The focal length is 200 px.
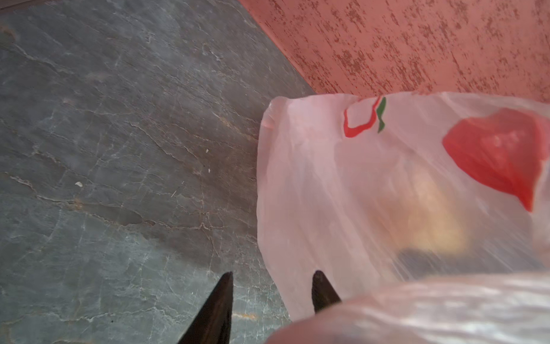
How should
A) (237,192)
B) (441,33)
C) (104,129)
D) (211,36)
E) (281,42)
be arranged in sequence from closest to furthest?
(104,129) → (237,192) → (211,36) → (441,33) → (281,42)

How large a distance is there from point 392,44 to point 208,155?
478mm

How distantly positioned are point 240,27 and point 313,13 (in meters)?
0.18

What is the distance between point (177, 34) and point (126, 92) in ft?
0.48

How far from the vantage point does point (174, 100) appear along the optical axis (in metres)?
0.29

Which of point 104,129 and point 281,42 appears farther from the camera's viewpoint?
point 281,42

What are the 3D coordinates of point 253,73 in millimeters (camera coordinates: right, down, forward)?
(-46, -198, 426)

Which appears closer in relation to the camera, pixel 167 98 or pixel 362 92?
pixel 167 98

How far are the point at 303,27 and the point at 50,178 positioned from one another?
1.780ft

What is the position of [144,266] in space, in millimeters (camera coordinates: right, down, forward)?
(-139, 93, 213)

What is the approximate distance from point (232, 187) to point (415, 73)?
0.51 metres

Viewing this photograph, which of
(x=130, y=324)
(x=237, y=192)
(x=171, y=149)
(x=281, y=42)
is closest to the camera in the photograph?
(x=130, y=324)

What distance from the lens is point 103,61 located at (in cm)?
24.7

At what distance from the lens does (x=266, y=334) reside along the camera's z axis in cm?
27.4

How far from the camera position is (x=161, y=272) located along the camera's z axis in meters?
0.22

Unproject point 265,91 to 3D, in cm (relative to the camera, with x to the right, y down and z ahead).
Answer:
(-2.1, -16.4, 43.4)

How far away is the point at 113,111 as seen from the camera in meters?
0.24

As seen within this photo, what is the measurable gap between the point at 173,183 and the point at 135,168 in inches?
1.77

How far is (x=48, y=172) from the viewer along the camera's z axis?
0.19 metres

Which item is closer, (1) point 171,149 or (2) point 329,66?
(1) point 171,149

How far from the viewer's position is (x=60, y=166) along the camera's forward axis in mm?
195

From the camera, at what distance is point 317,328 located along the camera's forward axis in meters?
0.08

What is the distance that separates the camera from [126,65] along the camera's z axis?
264 millimetres
